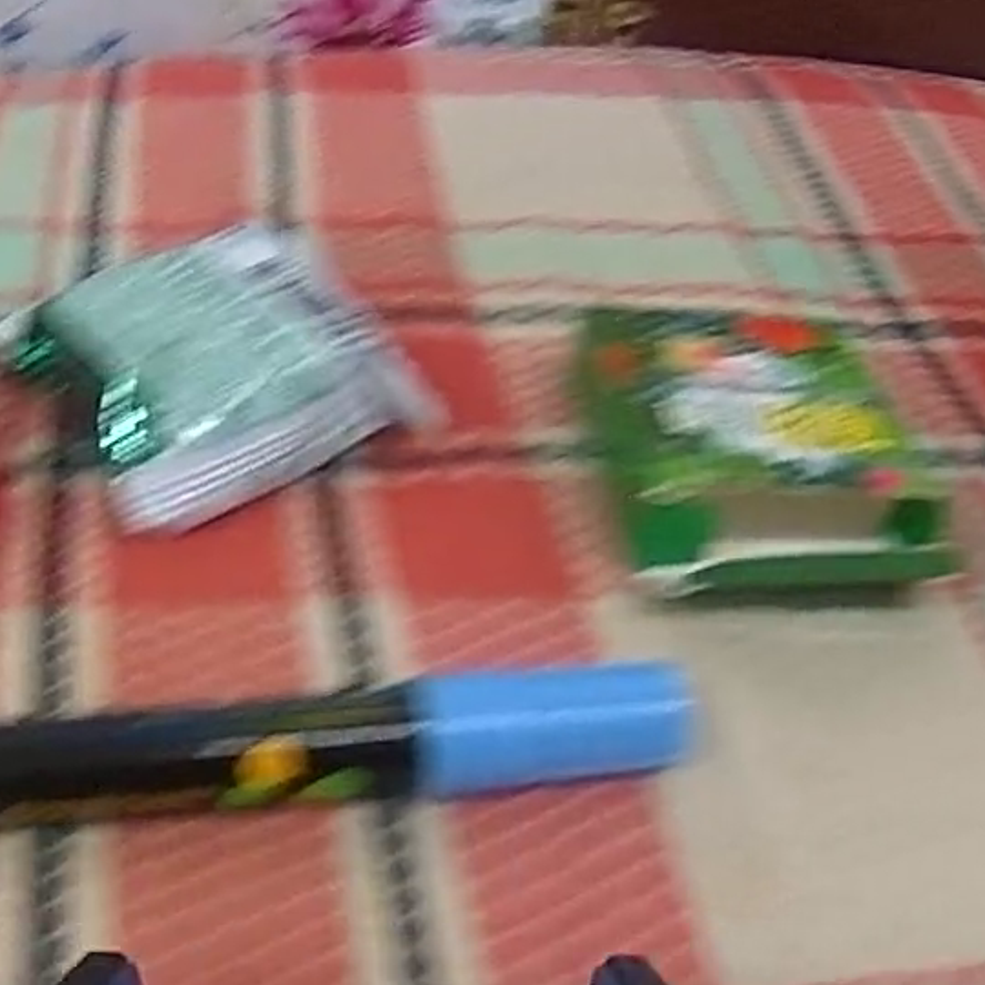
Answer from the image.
Question: relative to the blue cap near x=493, y=732, is the silver-green foil packet left or right in the picture?
Answer: left

Question: In relation to the small green box near x=757, y=467, is the silver-green foil packet right or left in the image?
Answer: left

Question: For moving the blue cap near x=493, y=732 to the silver-green foil packet, state the direction in the image: up or down.
Answer: up

Question: Tell me whether the small green box near x=757, y=467 needs to go down or up in the image to reach the blue cap near x=493, y=732.
Answer: down

Question: If the gripper fingers can only open to 4 cm, is the blue cap near x=493, y=732 too wide to fit between them? Write 1 for yes and 0 for no.
Answer: 0

